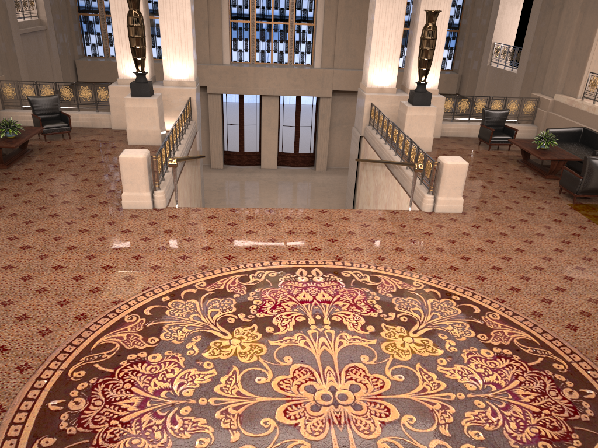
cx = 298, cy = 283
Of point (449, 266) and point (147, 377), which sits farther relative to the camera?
point (449, 266)

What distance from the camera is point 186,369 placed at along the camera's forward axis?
4.59m

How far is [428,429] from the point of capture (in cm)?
408

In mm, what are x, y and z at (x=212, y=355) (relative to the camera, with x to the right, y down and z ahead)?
(-801, 675, 4782)

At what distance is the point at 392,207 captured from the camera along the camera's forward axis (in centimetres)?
987

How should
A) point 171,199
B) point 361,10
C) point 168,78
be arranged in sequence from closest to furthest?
point 171,199, point 168,78, point 361,10

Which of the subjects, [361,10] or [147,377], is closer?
[147,377]

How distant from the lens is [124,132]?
1184cm

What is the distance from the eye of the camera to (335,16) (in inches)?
691

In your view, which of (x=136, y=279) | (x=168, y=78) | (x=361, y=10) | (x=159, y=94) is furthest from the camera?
(x=361, y=10)

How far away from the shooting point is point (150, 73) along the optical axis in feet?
39.1

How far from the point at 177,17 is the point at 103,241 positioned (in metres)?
6.92

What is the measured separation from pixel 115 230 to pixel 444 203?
4.98 meters

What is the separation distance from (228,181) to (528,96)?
32.4 feet

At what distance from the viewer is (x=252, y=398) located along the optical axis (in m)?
4.30

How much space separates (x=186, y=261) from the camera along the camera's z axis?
6.40m

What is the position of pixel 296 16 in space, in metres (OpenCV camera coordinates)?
(-0.07, -9.35, 18.00)

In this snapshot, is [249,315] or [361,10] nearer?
[249,315]

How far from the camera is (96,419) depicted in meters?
4.01

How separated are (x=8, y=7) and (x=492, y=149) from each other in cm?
1237

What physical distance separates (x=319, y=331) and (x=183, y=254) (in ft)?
7.61

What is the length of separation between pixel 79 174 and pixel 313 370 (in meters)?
6.60

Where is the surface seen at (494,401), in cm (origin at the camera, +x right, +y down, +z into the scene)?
(167, 102, 440)
